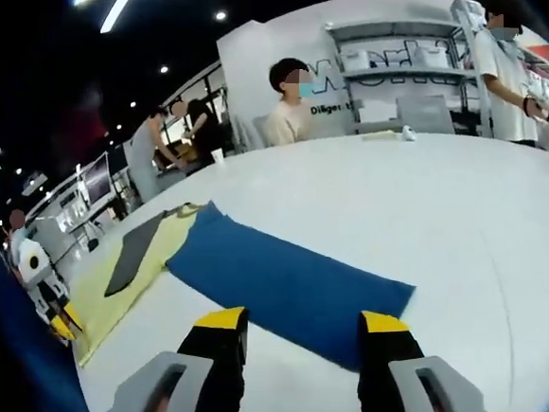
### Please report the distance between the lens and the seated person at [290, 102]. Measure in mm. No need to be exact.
About 1044 millimeters

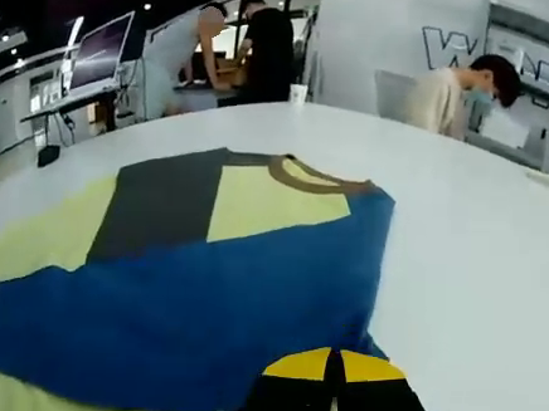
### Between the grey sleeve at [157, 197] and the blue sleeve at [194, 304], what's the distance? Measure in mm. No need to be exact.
About 154 millimeters

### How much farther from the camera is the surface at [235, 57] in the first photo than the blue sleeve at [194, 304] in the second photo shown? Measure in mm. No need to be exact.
2240 millimeters

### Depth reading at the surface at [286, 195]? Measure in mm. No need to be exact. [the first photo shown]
About 410 millimeters

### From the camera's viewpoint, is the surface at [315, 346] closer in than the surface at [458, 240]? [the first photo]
Yes

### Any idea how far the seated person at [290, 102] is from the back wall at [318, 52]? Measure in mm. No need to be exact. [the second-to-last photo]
About 1840 millimeters

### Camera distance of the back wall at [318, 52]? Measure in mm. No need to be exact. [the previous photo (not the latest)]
About 2054 millimeters

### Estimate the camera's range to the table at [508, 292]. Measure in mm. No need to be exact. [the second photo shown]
About 146 millimeters

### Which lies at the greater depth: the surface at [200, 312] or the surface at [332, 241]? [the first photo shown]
The surface at [332, 241]

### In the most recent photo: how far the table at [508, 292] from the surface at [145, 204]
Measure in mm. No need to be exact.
About 347 millimeters

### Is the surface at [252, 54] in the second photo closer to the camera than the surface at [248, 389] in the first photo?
No

